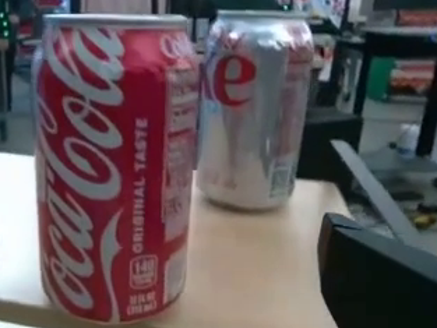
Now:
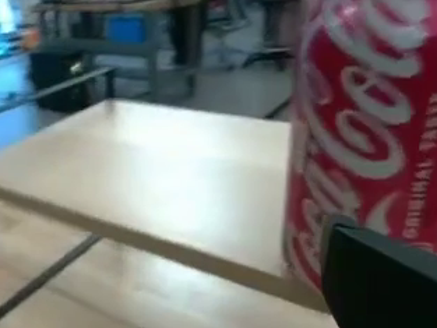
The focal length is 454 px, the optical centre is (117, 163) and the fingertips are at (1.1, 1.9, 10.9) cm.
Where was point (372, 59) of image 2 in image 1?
[84, 89]
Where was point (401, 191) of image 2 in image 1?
[125, 210]
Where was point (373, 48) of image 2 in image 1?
[84, 79]
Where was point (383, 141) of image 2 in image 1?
[104, 164]
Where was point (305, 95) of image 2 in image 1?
[39, 125]
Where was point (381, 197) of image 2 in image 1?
[110, 217]
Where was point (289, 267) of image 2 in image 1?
[48, 295]
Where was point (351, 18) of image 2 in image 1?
[65, 53]
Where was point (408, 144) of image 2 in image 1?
[123, 166]
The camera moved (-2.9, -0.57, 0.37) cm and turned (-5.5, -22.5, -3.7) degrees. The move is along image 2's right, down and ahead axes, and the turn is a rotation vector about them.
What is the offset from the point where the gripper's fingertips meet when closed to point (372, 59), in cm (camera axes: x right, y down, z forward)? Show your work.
Same point in image 1: (84, 89)
Lens distortion: small
With the camera's turn undone = (84, 89) rotated by (5.5, 22.5, 3.7) degrees = (276, 42)
Disparity in x = 276 - 372 = -96 px
Pixels from centre = 276 - 117 = 159 px
Depth = (focal length * move right - pixels from centre * move ahead) / disparity = (454 * (-2.9) - 159 * 0.37) / (-96) = (-1316.6 - 58.83) / (-96) = -1375.43 / (-96) = 14.3 cm
Right of the camera = (x - centre x) * depth / focal length = (372 - 117) * 14.3 / 454 = 8.0 cm
Down from the camera = (y - centre y) * depth / focal length = (59 - 163) * 14.3 / 454 = -3.3 cm
Offset = (right, down, depth) - fingertips = (8.0, -3.3, 14.3) - (1.1, 1.9, 10.9) = (6.9, -5.2, 3.4) cm
Between the fingers? no
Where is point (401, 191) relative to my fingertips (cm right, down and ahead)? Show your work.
Same point in image 1: (125, 210)
Lens distortion: small
With the camera's turn undone = (125, 210) rotated by (5.5, 22.5, 3.7) degrees = (312, 175)
Disparity in x = 312 - 401 = -89 px
Pixels from centre = 312 - 117 = 195 px
Depth = (focal length * move right - pixels from centre * move ahead) / disparity = (454 * (-2.9) - 195 * 0.37) / (-89) = (-1316.6 - 72.15) / (-89) = -1388.75 / (-89) = 15.6 cm
Right of the camera = (x - centre x) * depth / focal length = (401 - 117) * 15.6 / 454 = 9.8 cm
Down from the camera = (y - centre y) * depth / focal length = (191 - 163) * 15.6 / 454 = 1.0 cm
Offset = (right, down, depth) - fingertips = (9.8, 1.0, 15.6) - (1.1, 1.9, 10.9) = (8.7, -0.9, 4.7) cm
Between the fingers? no
